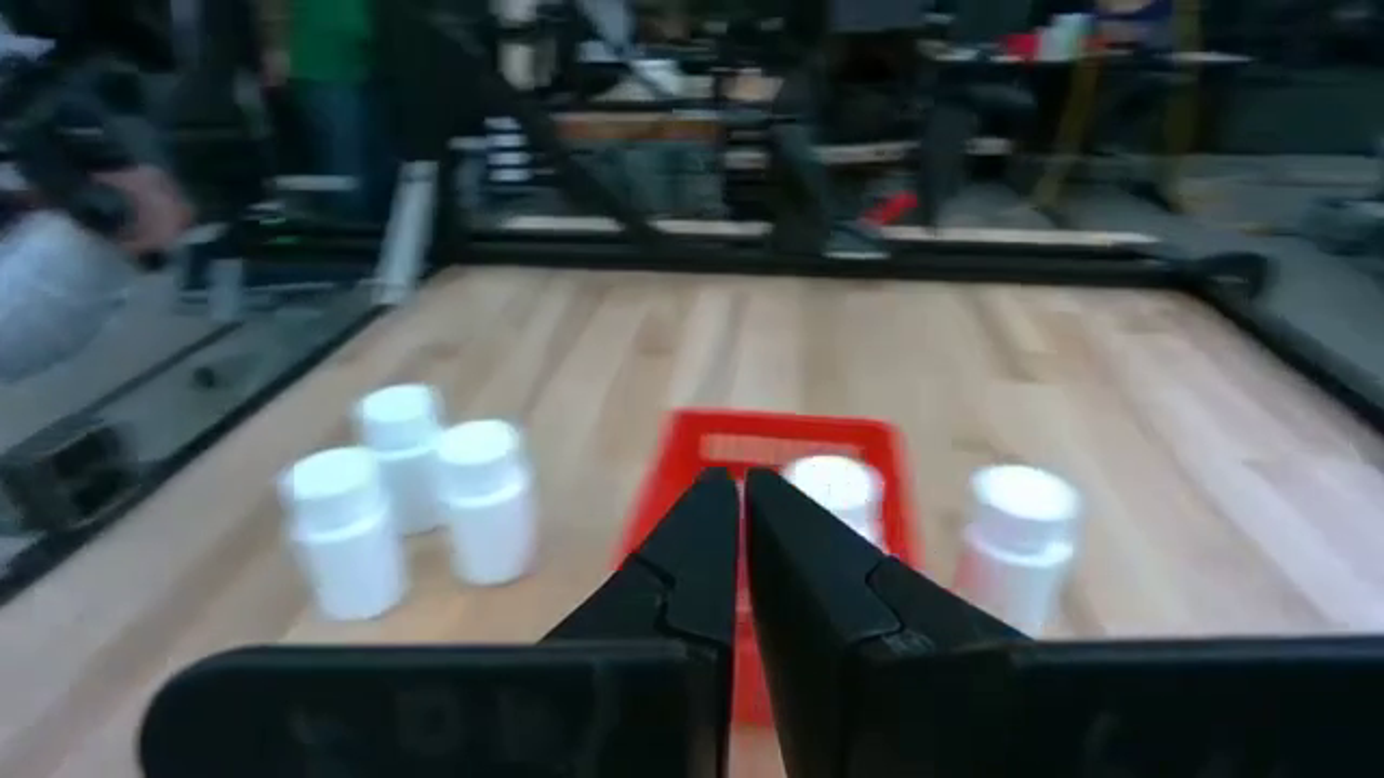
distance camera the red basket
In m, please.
0.367m

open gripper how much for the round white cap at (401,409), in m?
0.038m

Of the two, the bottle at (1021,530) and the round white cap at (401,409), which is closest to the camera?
the bottle

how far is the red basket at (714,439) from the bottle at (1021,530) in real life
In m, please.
0.153m

